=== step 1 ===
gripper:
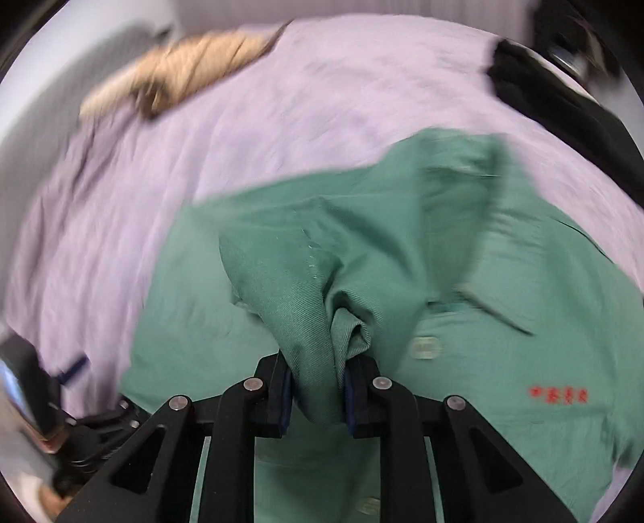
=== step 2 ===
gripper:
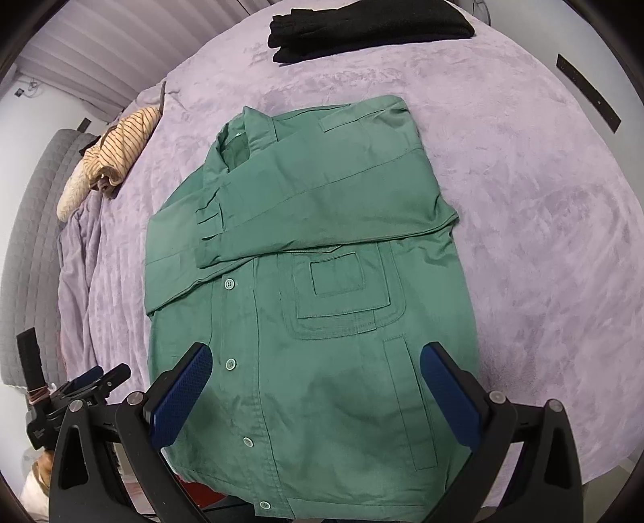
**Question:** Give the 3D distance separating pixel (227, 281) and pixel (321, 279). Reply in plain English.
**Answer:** Close to 13.8 centimetres.

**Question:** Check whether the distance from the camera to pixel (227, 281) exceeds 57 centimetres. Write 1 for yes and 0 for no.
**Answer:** 0

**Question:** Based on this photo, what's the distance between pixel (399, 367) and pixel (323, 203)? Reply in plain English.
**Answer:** Somewhere around 19.7 centimetres.

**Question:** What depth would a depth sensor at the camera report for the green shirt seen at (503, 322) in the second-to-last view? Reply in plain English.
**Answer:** That's 12.1 centimetres.

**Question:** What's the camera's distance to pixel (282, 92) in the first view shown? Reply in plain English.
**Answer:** 28.6 centimetres from the camera.

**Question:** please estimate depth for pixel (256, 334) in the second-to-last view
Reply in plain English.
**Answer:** 15.4 centimetres from the camera.

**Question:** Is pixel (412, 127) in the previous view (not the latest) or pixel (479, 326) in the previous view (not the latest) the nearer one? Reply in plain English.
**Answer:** Looks like pixel (479, 326) in the previous view (not the latest).

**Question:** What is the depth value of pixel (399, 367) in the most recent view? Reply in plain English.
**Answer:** The depth is 20.6 centimetres.

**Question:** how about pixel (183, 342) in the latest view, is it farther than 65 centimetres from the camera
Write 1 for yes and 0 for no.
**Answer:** 0

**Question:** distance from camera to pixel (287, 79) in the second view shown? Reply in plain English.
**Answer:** It's about 36.8 centimetres away.

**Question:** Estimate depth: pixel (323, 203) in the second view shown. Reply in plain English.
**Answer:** It's roughly 28.3 centimetres from the lens.

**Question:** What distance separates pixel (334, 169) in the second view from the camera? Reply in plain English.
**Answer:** Maybe 28.7 centimetres.

